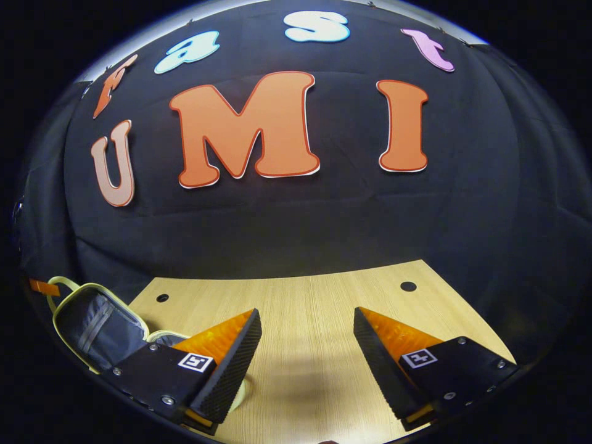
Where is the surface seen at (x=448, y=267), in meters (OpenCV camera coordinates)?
(0.605, 0.199, 0.590)

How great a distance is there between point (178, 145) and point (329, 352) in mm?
646

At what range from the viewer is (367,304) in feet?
1.558

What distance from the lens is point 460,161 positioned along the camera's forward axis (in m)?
0.432

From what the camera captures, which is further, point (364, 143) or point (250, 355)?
point (364, 143)

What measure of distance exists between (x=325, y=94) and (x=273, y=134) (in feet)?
0.530

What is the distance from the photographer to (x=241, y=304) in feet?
1.706

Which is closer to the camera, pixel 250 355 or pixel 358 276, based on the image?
pixel 250 355

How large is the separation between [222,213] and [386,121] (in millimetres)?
488

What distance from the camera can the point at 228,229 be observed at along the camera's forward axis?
0.511 meters

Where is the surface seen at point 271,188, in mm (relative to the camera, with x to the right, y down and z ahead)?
(-59, -90, 458)

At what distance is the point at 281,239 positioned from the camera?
21.16 inches

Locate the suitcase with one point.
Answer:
(94,327)

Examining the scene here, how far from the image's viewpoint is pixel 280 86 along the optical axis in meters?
0.333

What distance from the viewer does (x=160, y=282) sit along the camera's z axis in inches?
24.30

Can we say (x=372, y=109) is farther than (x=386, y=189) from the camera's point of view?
No

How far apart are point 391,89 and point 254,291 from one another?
0.763 meters

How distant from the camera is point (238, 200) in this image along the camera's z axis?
46.9cm
